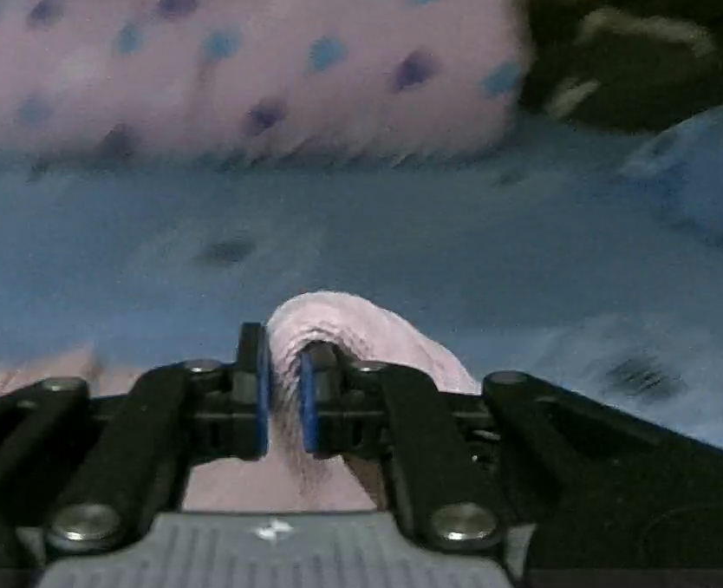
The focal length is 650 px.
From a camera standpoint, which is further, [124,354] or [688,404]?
[124,354]

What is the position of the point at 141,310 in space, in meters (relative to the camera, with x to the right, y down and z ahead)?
(-0.167, 0.016, 0.477)

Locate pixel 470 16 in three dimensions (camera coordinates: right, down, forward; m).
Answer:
(0.129, -0.304, 0.670)

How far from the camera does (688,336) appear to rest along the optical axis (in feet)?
1.385

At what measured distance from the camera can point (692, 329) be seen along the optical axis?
0.430 meters

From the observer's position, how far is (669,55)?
921 mm

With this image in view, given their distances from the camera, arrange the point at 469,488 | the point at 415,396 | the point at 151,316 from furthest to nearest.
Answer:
the point at 151,316 → the point at 415,396 → the point at 469,488

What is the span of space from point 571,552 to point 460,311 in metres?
0.428

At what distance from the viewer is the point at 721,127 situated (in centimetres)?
62.5

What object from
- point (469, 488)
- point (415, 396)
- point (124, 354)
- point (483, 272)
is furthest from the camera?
point (483, 272)

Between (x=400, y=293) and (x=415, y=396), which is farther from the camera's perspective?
(x=400, y=293)

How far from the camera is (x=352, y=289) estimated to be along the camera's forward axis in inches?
20.37

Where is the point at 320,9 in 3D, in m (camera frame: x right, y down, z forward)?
(-0.041, -0.312, 0.664)

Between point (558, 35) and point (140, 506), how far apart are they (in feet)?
3.719

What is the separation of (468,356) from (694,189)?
1.186ft

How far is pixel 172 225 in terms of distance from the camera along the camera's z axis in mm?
634

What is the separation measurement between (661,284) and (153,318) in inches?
15.86

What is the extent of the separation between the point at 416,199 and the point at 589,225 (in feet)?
0.633

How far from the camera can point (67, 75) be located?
678 millimetres

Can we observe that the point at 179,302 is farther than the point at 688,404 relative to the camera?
Yes

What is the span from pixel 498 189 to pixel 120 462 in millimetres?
692

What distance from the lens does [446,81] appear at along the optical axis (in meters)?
0.696

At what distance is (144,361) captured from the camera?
402mm
